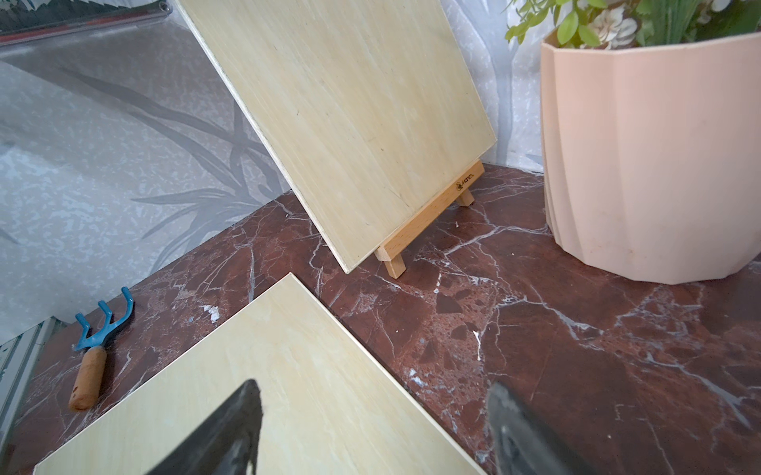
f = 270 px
- Would the gripper still be short of the easel at 433,210 after advancing 100 mm in the direction it points? Yes or no?
= Yes.
- how much do we shift the wrist sideways to center the fingers on the easel at 433,210
(in mm) Just the number. Count right as positive.
= 70
